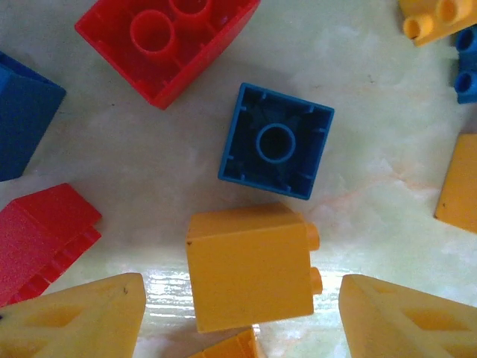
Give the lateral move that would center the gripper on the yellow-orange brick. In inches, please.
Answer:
right: 0.1 in
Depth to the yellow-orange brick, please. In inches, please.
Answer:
about 3.6 in
